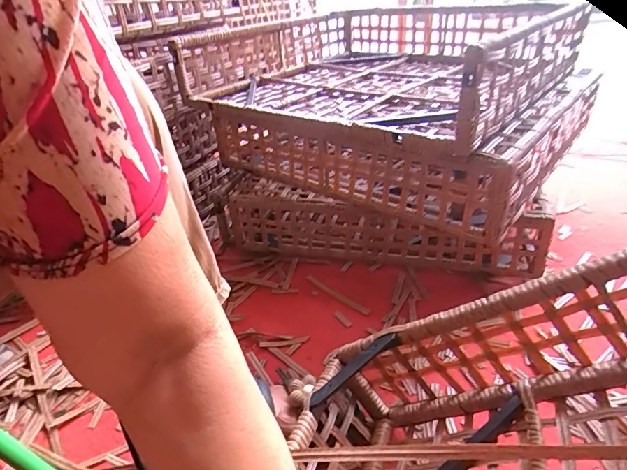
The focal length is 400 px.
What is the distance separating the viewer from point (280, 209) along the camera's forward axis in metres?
0.85

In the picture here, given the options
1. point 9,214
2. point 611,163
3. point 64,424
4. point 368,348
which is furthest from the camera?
point 611,163

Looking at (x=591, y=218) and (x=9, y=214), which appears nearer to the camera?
(x=9, y=214)

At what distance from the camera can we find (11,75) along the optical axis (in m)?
0.14

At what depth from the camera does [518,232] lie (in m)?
0.74

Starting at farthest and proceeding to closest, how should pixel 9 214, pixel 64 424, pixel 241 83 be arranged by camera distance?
pixel 241 83, pixel 64 424, pixel 9 214

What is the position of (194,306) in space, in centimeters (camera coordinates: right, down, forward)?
(-6.9, 4.2, 23.1)

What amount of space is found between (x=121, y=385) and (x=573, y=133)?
3.051 feet

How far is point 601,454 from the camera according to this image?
11.82 inches

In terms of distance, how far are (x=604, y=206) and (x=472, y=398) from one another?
3.038 ft

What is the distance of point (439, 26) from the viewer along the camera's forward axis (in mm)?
1016

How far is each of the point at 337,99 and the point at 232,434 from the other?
698mm

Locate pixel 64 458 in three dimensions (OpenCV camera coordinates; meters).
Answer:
(-0.345, 0.310, 0.550)

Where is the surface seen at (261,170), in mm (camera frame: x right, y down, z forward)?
(-113, -140, 867)

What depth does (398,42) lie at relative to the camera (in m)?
1.05

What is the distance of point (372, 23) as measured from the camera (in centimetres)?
108.5

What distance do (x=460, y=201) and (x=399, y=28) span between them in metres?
0.65

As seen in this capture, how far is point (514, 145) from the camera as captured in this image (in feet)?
1.88

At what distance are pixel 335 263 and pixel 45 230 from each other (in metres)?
0.71

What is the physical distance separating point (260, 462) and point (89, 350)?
11.6 centimetres

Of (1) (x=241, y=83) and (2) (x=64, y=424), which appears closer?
(2) (x=64, y=424)

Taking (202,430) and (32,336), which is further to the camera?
(32,336)

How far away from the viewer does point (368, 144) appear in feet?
2.08
